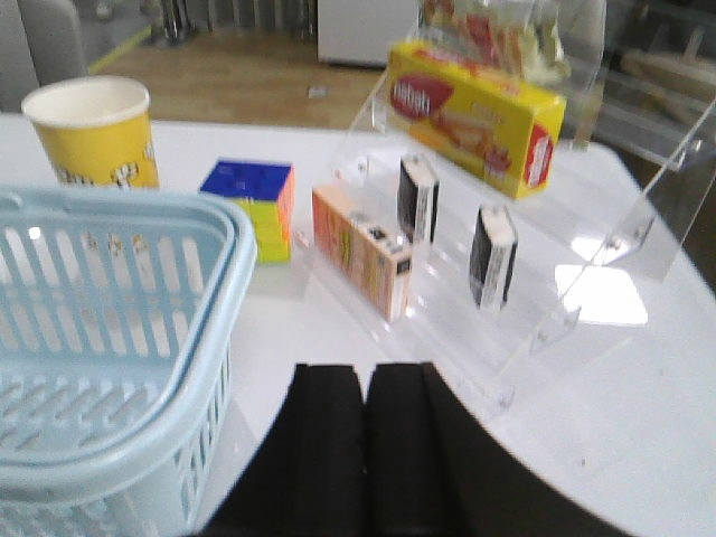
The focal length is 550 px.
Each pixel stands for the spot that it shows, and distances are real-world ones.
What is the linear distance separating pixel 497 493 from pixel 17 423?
48.6cm

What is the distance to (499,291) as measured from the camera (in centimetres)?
45.8

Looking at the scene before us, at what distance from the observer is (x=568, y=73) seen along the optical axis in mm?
467

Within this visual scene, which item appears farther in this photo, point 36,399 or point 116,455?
point 36,399

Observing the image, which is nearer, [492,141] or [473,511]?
[473,511]

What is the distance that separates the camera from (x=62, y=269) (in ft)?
1.401

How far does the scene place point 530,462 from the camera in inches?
17.44

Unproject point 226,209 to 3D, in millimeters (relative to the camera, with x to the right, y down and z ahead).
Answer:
(-90, -32, 387)

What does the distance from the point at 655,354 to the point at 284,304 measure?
36.8cm

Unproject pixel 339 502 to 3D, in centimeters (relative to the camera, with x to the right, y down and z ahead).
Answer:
(-0.2, 3.2, 7.2)

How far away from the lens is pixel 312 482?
2.98 inches

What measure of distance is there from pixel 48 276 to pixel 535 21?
1.422 feet

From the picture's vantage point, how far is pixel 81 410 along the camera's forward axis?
1.505ft

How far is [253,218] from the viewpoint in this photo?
1.900 feet

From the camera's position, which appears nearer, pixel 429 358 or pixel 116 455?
pixel 116 455

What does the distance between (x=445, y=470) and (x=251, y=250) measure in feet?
0.972

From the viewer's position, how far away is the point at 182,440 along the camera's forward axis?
0.258 m

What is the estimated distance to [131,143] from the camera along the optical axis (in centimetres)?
55.3

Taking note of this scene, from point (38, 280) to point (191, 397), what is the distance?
0.812ft

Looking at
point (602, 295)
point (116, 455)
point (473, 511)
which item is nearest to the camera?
point (473, 511)

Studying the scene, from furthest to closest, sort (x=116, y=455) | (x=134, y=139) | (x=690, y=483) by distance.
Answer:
(x=134, y=139) > (x=690, y=483) > (x=116, y=455)

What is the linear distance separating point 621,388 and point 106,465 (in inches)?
17.31

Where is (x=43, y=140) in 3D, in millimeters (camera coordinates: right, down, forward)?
(-301, -111, 536)
